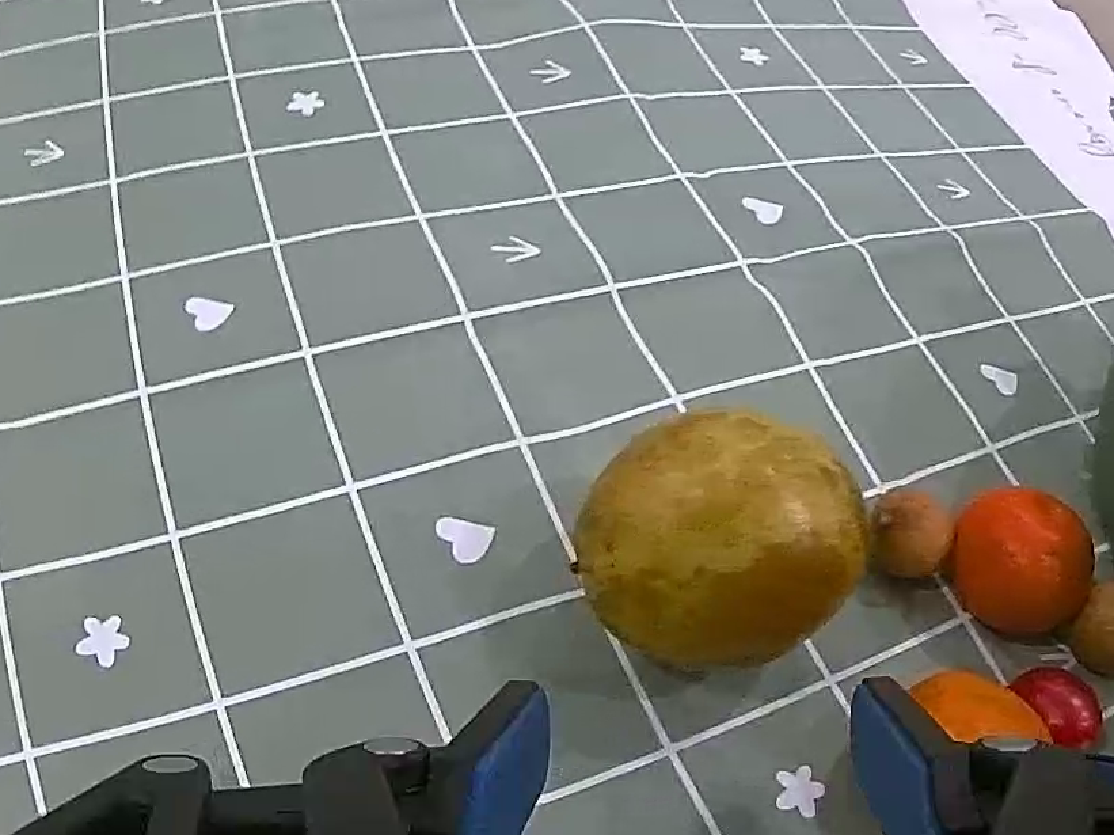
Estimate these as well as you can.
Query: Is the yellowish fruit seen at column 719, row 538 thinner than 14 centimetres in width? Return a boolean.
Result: true
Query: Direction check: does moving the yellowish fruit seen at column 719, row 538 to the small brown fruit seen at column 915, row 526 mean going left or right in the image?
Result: right
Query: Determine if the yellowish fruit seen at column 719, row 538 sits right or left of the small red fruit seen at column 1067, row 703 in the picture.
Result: left
